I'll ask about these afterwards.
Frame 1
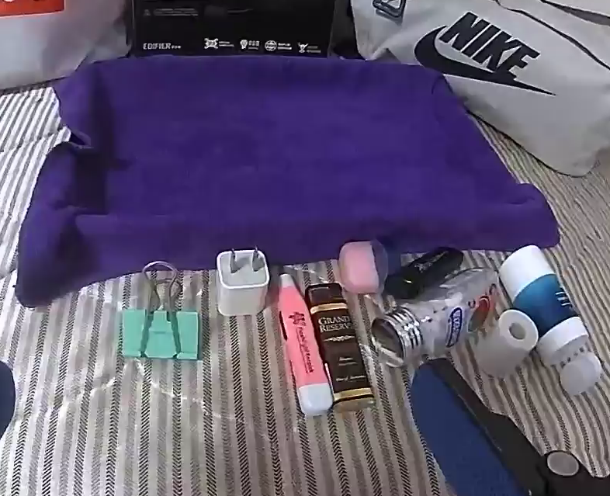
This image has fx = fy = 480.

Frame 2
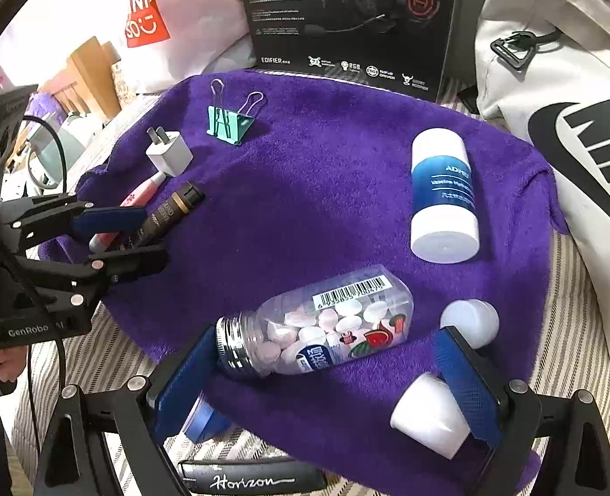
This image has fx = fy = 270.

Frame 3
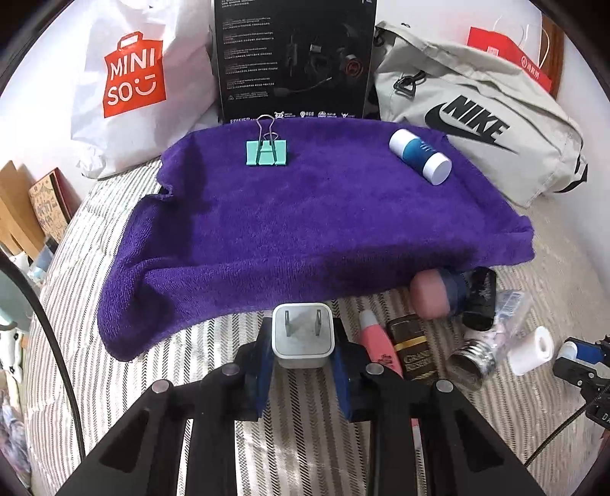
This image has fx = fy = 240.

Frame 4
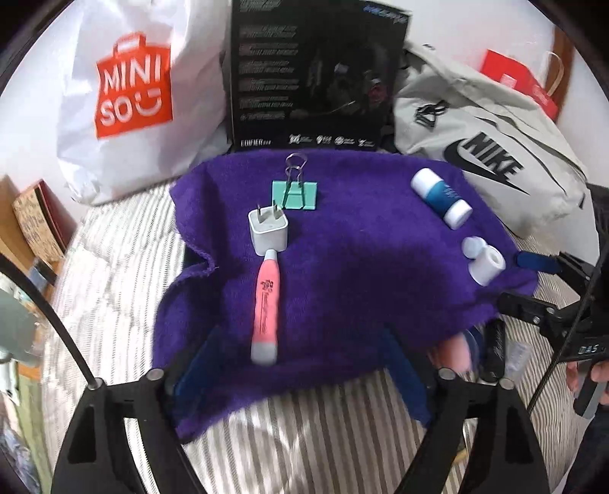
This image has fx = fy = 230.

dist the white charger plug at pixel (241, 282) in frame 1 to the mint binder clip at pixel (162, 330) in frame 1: 50 mm
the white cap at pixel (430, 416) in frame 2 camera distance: 81 mm
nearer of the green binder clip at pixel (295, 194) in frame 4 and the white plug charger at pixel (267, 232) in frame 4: the white plug charger
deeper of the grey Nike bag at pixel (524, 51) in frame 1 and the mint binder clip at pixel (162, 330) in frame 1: the grey Nike bag
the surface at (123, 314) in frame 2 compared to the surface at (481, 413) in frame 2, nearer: the surface at (481, 413) in frame 2
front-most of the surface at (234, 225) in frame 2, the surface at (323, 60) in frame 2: the surface at (234, 225) in frame 2
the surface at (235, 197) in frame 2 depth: 179 mm
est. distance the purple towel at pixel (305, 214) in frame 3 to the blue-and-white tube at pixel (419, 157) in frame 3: 151 mm
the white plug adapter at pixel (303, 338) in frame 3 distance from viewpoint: 96 mm
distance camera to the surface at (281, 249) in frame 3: 164 mm
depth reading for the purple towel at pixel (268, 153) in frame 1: 369 mm
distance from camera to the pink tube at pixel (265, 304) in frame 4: 153 mm
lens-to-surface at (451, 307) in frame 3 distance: 128 mm
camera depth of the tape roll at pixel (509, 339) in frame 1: 256 mm
